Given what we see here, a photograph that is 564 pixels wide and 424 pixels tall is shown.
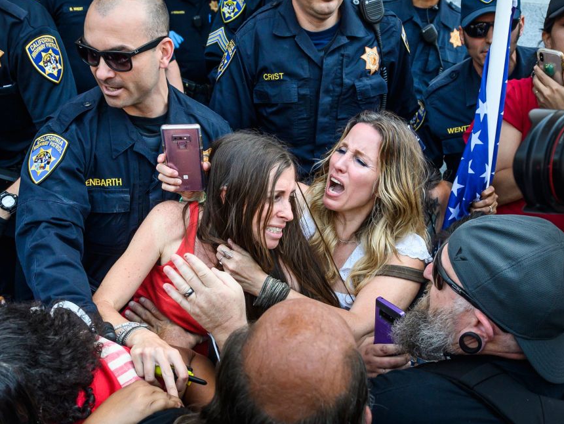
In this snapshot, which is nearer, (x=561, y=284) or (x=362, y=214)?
(x=561, y=284)

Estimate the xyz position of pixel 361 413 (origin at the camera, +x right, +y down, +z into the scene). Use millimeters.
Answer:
(173, 441, 1433)

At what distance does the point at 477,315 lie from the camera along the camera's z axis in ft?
6.01

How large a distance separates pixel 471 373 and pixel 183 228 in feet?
4.13

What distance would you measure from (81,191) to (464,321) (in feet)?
5.23

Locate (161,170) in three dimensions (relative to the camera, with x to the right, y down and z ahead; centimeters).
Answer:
(-47, -16, 254)

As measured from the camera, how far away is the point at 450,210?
9.90ft

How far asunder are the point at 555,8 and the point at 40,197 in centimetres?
250

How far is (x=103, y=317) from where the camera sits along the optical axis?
2324 mm

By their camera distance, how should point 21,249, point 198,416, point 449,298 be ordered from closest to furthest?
point 198,416, point 449,298, point 21,249

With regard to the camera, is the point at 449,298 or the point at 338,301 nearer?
the point at 449,298

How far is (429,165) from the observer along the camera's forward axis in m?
3.39

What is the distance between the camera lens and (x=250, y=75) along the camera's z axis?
3.58 meters

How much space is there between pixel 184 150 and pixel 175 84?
1.50 meters

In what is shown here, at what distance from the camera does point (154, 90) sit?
281cm

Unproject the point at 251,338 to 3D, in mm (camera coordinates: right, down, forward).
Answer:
(-67, 276, 1428)

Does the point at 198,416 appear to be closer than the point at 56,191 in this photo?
Yes

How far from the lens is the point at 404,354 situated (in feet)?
7.46

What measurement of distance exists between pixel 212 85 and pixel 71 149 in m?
2.35

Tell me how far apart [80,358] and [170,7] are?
191 inches

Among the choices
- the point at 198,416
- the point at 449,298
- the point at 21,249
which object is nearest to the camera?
the point at 198,416

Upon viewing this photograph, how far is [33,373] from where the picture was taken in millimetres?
1571

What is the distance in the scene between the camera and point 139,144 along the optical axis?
2.77m
